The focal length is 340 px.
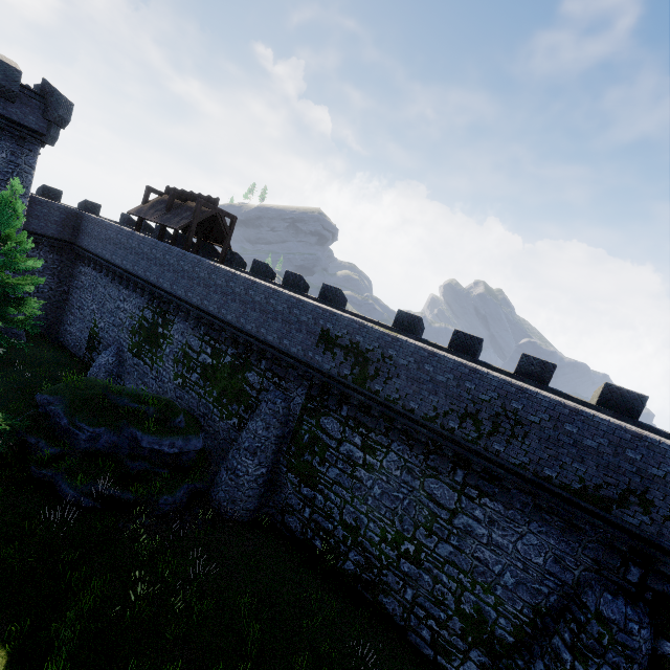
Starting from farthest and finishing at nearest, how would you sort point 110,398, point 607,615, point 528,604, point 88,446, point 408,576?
point 110,398 > point 88,446 > point 408,576 > point 528,604 > point 607,615

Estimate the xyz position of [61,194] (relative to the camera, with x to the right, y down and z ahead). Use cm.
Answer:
(-2340, -1204, 2864)

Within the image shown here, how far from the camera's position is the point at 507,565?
1097 centimetres

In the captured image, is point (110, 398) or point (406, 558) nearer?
point (406, 558)

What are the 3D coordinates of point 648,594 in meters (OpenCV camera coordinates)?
(8.66, 7.15, 9.25)

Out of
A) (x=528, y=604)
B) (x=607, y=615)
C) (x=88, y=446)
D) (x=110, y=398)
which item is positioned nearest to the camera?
(x=607, y=615)

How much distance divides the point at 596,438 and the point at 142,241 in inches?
990

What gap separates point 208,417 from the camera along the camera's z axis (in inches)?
727

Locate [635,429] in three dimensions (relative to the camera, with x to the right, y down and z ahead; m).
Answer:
(8.30, 2.61, 9.24)

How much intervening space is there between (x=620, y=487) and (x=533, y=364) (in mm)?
5726

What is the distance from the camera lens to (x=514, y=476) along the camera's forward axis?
10.7 meters

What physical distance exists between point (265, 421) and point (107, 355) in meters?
14.8

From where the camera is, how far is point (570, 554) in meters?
10.2

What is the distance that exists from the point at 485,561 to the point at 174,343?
18.8m

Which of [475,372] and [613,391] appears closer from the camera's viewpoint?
[475,372]

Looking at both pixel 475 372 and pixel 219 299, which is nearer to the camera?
pixel 475 372

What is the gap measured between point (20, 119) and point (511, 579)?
3381cm

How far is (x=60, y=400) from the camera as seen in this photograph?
15625 millimetres

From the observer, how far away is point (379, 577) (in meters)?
13.1

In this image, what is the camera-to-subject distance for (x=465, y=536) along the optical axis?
11648mm

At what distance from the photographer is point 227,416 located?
17734mm

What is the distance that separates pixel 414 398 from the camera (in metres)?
12.3

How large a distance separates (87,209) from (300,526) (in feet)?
108
